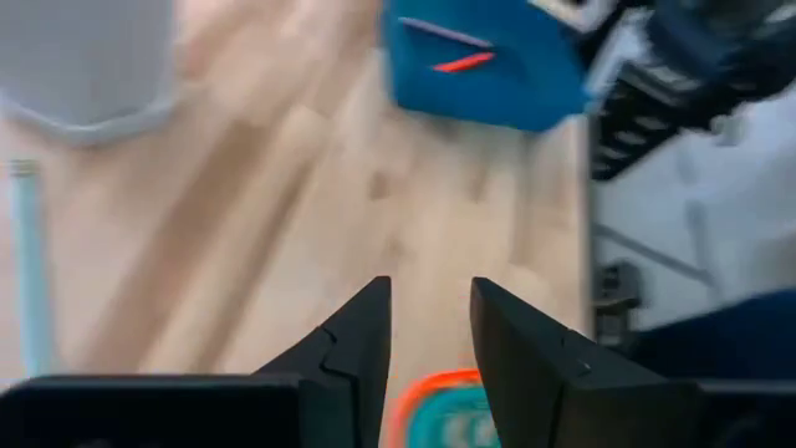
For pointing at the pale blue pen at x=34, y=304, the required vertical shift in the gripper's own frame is down.
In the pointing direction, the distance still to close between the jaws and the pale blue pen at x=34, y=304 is 12.8 cm.
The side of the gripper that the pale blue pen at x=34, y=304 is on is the left.
